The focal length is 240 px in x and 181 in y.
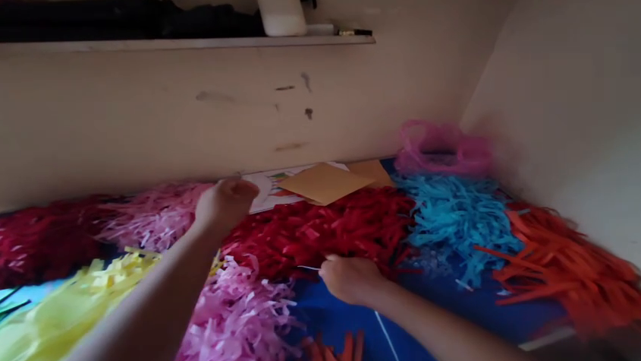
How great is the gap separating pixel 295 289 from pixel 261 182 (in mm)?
355

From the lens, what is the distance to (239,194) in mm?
381

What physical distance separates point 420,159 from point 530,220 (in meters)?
0.276

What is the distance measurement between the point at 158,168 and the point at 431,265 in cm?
65.1

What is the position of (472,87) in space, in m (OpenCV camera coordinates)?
(0.377, -0.308, 0.547)

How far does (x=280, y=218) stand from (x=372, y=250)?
212mm

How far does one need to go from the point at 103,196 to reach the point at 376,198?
0.646 meters

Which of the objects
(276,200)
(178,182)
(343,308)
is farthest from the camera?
(178,182)

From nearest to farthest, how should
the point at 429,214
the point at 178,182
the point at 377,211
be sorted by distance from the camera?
1. the point at 429,214
2. the point at 377,211
3. the point at 178,182

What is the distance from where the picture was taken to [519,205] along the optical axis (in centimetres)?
50.9

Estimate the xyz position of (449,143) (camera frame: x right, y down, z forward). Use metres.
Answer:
(0.339, -0.130, 0.588)

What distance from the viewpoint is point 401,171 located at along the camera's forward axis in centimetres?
62.7

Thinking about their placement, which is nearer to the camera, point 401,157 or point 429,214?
point 429,214

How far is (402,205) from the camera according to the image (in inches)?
19.77

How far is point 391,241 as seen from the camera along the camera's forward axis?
43.9 centimetres

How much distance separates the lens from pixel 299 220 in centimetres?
51.2

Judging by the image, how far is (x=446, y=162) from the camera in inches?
25.21

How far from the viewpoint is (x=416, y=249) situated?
444mm

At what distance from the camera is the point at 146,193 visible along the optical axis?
2.041ft

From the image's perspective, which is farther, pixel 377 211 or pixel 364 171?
pixel 364 171

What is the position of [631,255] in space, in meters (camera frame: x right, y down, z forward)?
(0.689, 0.222, 0.436)

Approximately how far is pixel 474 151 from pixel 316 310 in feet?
1.874

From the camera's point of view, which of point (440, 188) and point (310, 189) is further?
point (310, 189)
